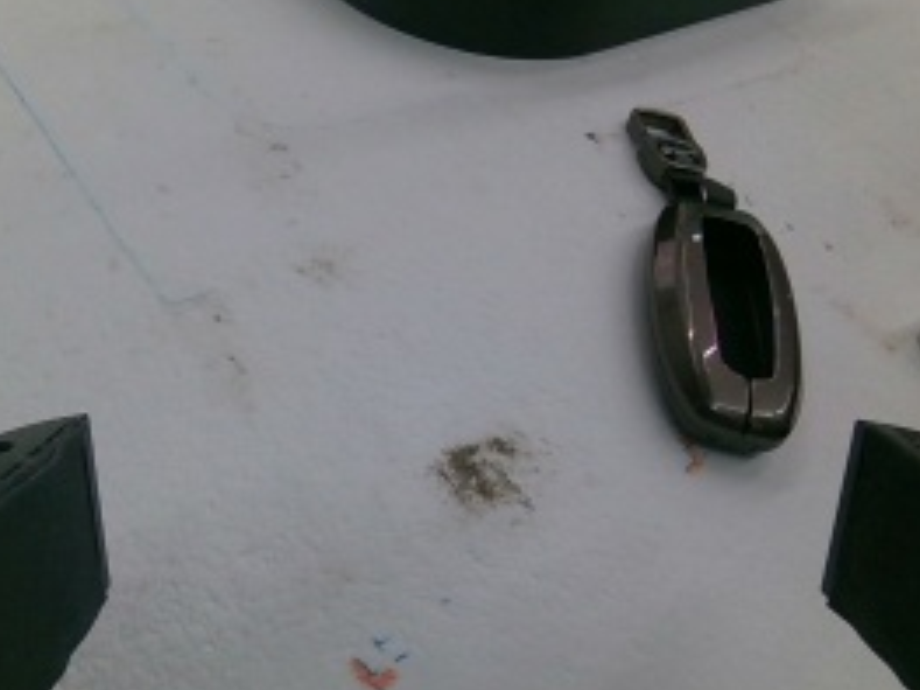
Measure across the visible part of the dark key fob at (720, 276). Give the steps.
Real size: about 3.7 cm
Opposite edges: (648, 287), (780, 268)
Size in the image = sqrt((780 - 648)^2 + (287 - 268)^2) = 133 px
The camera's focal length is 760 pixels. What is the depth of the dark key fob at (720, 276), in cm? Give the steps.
Depth = focal length * real size / size in the image = 760 * 3.7 / 133 = 21.1 cm
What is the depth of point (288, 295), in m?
0.20
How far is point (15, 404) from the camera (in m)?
0.17
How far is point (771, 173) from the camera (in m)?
0.28
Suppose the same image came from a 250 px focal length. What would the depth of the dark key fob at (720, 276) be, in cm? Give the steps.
Depth = focal length * real size / size in the image = 250 * 3.7 / 133 = 7.0 cm
